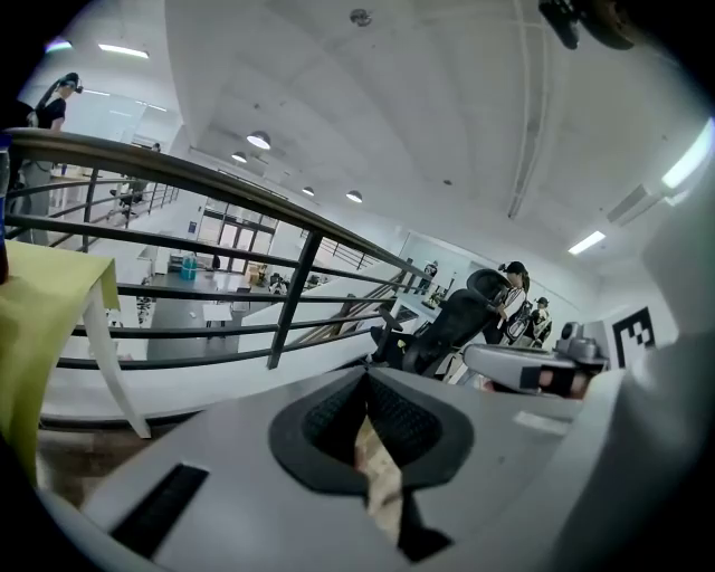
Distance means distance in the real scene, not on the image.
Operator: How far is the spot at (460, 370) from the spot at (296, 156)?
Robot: That's roughly 6.51m.
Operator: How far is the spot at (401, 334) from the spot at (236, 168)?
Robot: That's roughly 7.10m.
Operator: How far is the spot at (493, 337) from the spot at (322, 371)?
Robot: That's roughly 1.50m.
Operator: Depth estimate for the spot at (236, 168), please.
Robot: Roughly 4.41m.
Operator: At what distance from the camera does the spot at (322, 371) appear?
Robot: That's 1.08m.
